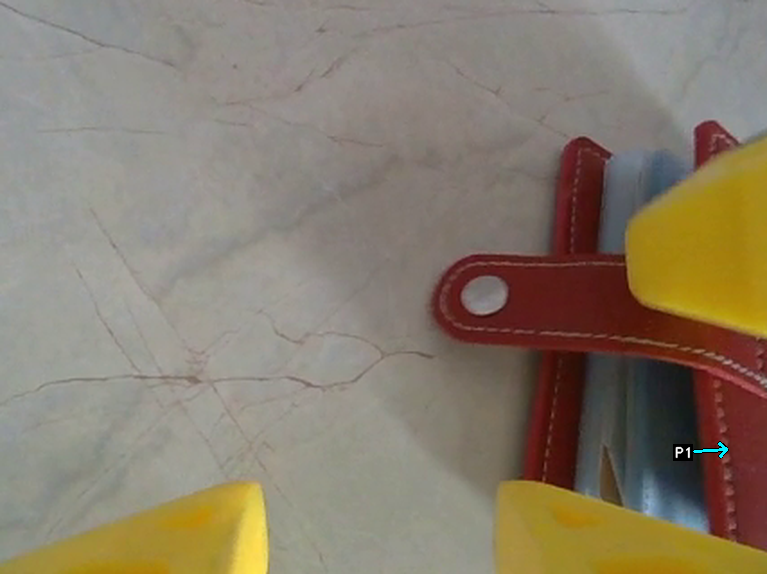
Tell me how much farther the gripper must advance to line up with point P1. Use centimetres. about 2.7 centimetres
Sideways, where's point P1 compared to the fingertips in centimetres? 6.1 centimetres to the right
